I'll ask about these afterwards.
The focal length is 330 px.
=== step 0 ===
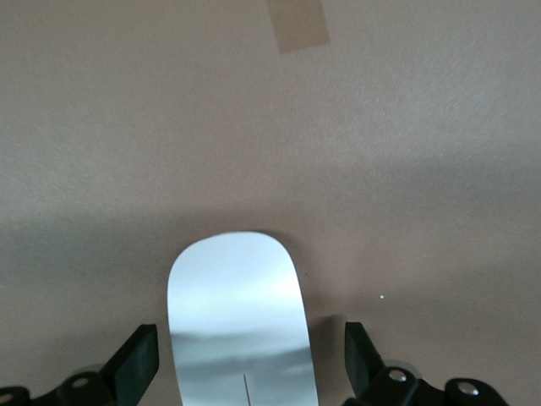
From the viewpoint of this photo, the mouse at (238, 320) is 142 mm away.
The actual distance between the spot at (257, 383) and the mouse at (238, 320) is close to 30 mm.
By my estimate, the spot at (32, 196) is 144 mm from the camera.
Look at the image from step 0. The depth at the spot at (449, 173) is 148 mm.
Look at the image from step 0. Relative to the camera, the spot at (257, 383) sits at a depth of 144 mm.
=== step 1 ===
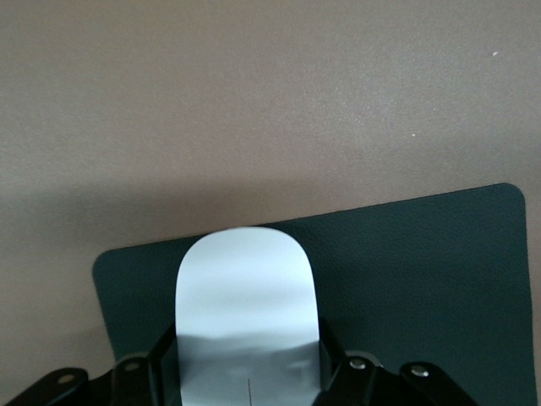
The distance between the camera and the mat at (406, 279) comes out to 158 mm.
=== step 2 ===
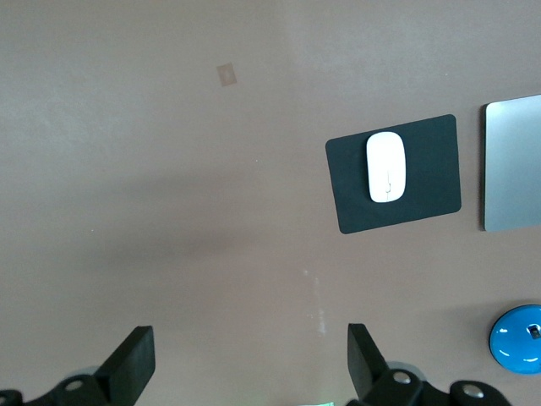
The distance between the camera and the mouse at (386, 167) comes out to 517 mm.
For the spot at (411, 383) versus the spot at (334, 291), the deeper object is the spot at (334, 291).
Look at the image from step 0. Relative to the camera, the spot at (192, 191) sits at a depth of 146 mm.
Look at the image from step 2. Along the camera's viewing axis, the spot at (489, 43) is 474 mm out.
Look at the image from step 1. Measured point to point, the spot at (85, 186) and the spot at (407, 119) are 148 mm apart.
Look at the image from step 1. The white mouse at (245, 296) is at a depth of 144 mm.
